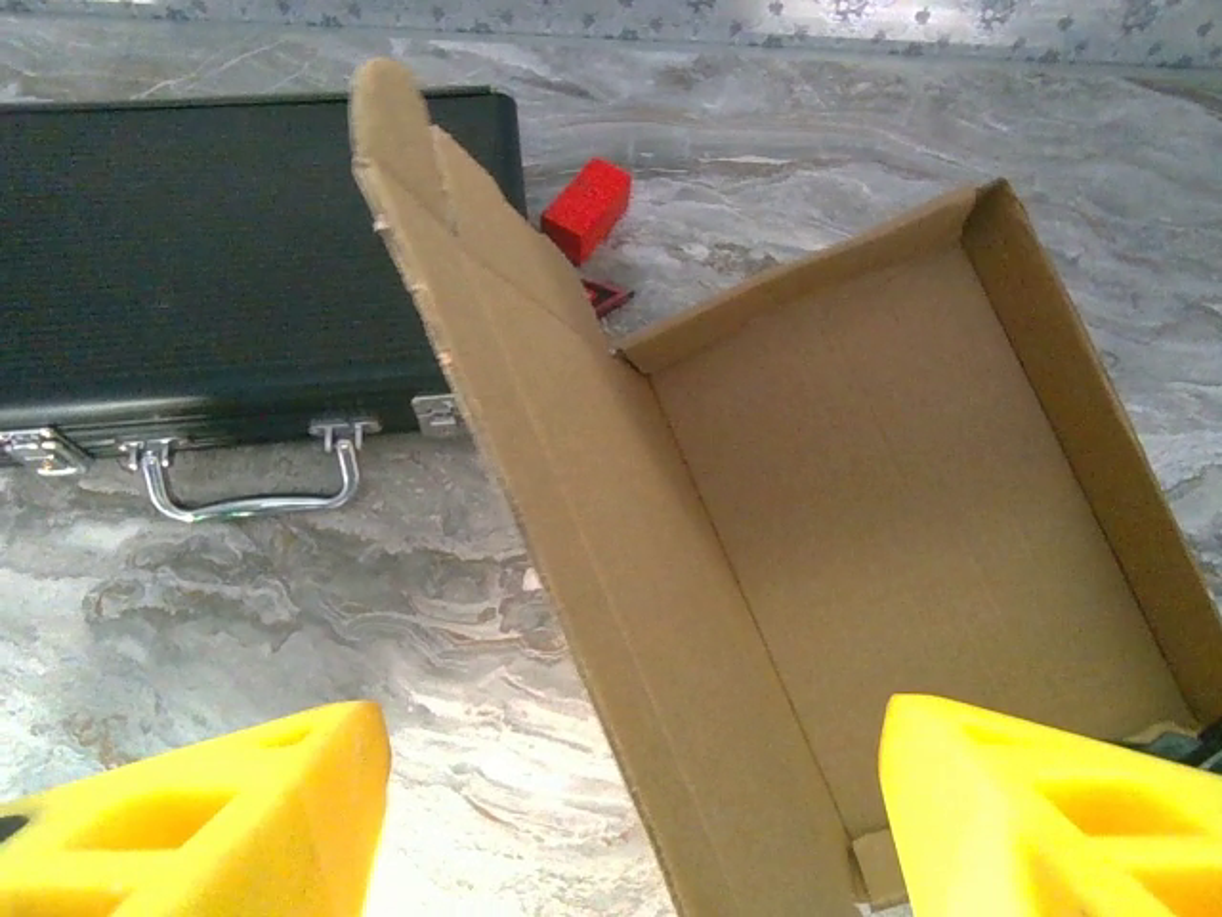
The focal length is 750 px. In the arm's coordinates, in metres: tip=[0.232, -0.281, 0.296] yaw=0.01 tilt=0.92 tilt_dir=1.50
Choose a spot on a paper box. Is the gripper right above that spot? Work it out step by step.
Paper box: pixel (896, 516)
Spot straight below the gripper: (565, 812)
Offset right in the picture: about 0.125 m
Offset up in the picture: about 0.105 m
Picture right, in the arm's axes = (cos(yaw), sin(yaw)) = (cos(0.01), sin(0.01)) = (1.000, 0.010)
Picture up, in the arm's axes = (-sin(yaw), cos(yaw)) = (-0.010, 1.000)
Move = offset right * picture right + offset up * picture up = 0.125 * (1.000, 0.010) + 0.105 * (-0.010, 1.000) = (0.124, 0.106) m
Target = tip + move = (0.232, -0.281) + (0.124, 0.106) = (0.356, -0.175) m
Length of the move = sqrt(0.124^2 + 0.106^2) = 0.163 m
Lined up (within 0.02 m)? 0.163 >= 0.02, so no
